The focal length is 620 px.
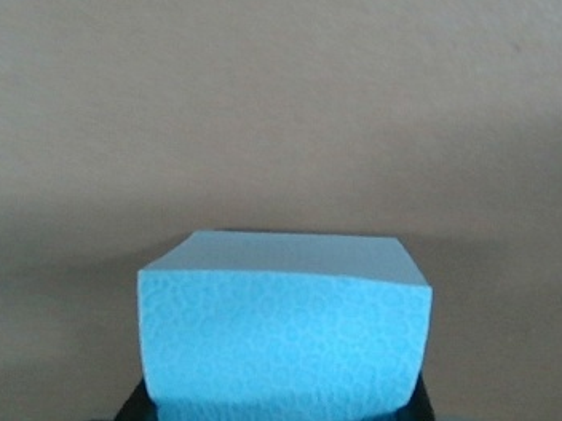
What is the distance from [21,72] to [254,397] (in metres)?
0.116

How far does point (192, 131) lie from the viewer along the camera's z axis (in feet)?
0.598

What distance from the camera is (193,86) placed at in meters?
0.180

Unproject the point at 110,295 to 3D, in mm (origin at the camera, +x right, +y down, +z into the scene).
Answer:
(-50, 25, 188)

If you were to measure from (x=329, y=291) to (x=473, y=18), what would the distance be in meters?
0.105

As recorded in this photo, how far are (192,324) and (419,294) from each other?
45 millimetres

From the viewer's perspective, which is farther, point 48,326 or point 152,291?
point 48,326

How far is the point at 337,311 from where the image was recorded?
122mm

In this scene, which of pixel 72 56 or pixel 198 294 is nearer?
pixel 198 294

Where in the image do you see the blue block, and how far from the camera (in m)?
(283, 399), 0.124 m

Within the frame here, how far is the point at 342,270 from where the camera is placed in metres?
0.129

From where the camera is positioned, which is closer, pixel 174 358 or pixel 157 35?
pixel 174 358

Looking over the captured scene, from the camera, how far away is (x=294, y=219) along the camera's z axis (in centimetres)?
18.7

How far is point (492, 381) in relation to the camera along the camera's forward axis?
0.197 metres

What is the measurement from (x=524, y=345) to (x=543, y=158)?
6.0 centimetres

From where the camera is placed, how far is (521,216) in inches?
7.43

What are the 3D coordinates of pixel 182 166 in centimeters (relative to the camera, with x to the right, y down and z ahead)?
(-2.8, -1.3, 18.3)

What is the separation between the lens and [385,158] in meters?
0.185
